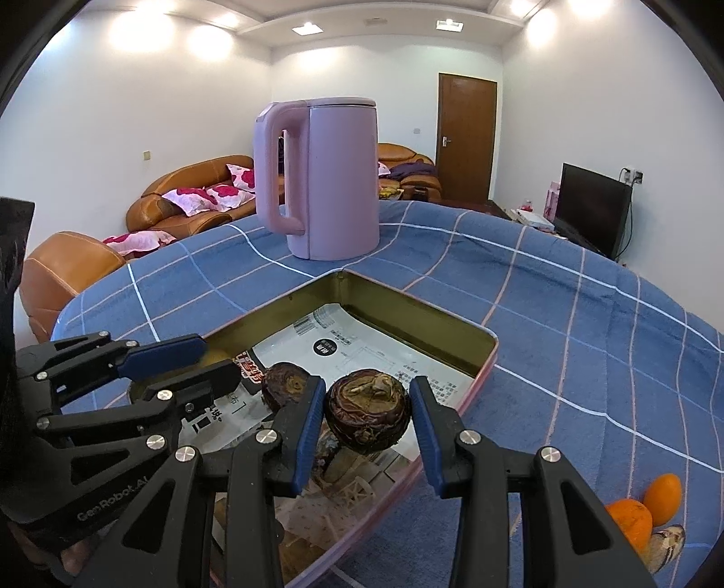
Depth reading at the dark brown wrinkled fruit near <368, 416>? (Unit: centimeters)
Approx. 10.2 centimetres
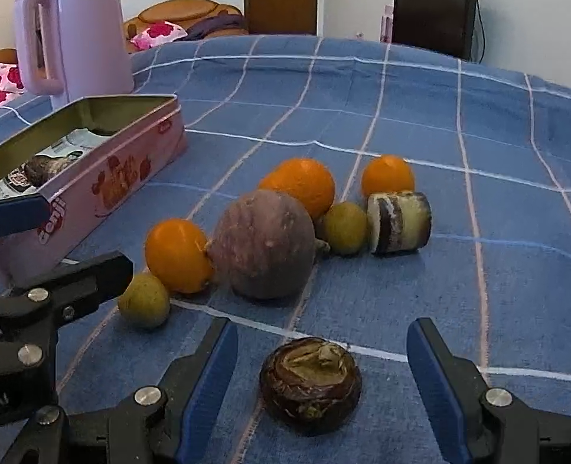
Depth reading at the blue checked cloth near <523, 190>? (Unit: centimeters)
Approx. 24.2 centimetres
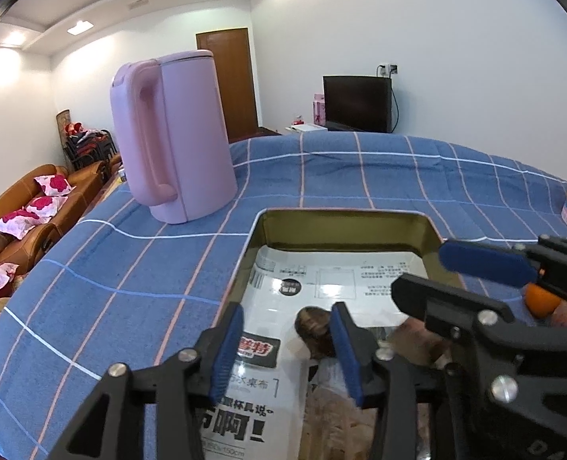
Depth reading at the tall pink kettle near <173, 134>? (Unit: centimeters)
Approx. 24.0 centimetres
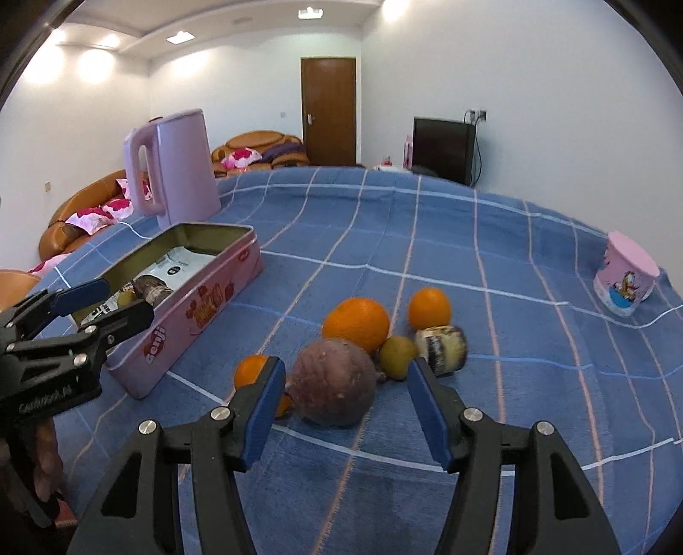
Depth reading at the brown door near <328, 111>? (Unit: centimeters)
Approx. 345.5 centimetres
